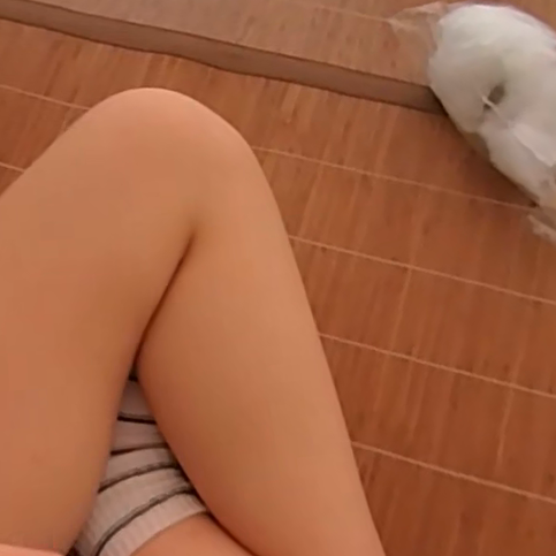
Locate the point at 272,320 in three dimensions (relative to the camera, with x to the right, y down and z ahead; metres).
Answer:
(-0.006, 0.026, 0.435)

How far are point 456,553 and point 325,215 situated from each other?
263 millimetres

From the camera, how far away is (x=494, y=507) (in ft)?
1.676

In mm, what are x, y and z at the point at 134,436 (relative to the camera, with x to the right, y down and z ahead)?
(-102, 110, 473)

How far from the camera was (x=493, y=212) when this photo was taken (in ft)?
1.860

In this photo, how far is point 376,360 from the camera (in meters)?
0.537

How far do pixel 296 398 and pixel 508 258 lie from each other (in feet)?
0.732

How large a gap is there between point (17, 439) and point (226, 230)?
17.7 cm

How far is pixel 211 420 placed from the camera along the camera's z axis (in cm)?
43.6

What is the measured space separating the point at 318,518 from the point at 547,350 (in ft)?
0.732

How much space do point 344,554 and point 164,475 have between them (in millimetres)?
126

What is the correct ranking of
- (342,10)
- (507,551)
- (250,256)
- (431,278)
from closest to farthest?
(250,256), (507,551), (431,278), (342,10)

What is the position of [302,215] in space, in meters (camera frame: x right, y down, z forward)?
(0.017, -0.052, 0.567)

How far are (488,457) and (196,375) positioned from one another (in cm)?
22.8

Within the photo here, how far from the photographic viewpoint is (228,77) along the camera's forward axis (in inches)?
23.61

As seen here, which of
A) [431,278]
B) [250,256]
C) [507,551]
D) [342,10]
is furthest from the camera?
[342,10]

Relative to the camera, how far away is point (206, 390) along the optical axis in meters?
0.434

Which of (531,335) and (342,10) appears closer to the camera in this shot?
(531,335)

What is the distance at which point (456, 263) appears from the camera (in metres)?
0.557

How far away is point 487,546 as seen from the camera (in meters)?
0.503

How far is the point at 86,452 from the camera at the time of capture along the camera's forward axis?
406 mm

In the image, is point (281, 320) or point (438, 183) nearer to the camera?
point (281, 320)

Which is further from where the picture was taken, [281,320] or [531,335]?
[531,335]
